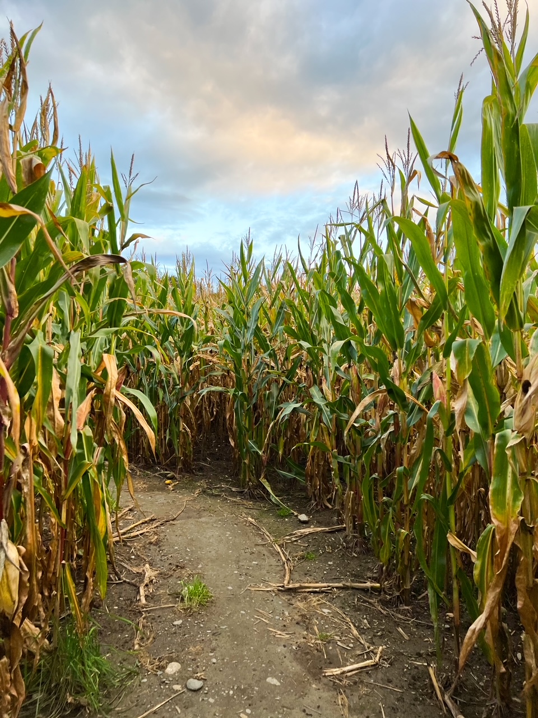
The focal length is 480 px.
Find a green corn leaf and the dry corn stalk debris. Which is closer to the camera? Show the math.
Green corn leaf: at (474, 261), depth ≈ 183.2 cm
Dry corn stalk debris: at (355, 666), depth ≈ 227.9 cm
Compare the depths: 183.2 < 227.9
Closer to the camera: green corn leaf
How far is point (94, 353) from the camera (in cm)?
237.0
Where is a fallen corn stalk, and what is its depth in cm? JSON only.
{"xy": [315, 586], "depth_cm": 290.1}
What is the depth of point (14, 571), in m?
1.60
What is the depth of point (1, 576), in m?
1.56
